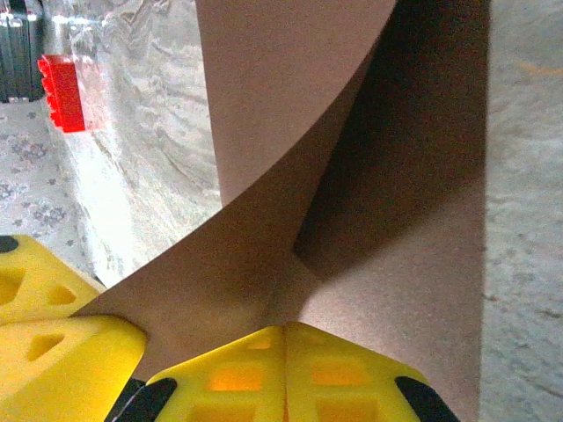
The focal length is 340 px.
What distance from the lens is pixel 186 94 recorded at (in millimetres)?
152

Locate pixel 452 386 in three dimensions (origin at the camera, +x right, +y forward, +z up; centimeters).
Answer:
(4.2, 8.4, -4.3)

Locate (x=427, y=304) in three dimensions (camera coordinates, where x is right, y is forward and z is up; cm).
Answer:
(3.6, 8.4, -2.3)

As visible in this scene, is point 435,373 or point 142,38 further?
point 142,38

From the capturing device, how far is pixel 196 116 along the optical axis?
0.150 meters

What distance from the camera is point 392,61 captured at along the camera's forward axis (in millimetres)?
74

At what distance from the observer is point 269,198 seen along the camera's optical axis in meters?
0.085

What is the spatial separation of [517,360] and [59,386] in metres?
0.093

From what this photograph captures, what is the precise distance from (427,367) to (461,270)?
0.031m

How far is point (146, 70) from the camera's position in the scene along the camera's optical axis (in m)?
0.180

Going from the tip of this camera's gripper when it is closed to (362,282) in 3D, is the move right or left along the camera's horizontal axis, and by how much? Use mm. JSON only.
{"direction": "right", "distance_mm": 22}

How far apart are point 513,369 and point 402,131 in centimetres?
5.6

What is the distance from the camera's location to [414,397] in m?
0.057

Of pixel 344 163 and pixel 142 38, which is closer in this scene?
pixel 344 163

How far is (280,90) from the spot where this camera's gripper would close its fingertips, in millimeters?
72

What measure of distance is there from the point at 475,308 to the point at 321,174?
0.049 meters

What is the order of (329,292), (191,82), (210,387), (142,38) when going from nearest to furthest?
1. (210,387)
2. (329,292)
3. (191,82)
4. (142,38)

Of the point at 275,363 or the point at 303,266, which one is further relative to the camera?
the point at 303,266

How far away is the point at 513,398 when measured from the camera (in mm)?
73

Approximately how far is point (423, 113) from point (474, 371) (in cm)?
6.0

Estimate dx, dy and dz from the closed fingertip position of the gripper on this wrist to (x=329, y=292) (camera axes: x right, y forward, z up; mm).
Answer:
(14, 19, 9)

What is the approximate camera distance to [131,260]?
0.327m

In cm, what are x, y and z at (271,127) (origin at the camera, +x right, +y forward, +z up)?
(-0.4, 11.1, 2.7)

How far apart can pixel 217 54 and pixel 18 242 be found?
0.087 m

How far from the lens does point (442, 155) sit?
0.071 m

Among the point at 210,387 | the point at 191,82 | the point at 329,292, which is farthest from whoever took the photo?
the point at 191,82

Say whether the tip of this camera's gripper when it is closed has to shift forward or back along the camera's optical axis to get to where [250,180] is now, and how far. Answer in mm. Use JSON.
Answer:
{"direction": "forward", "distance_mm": 34}
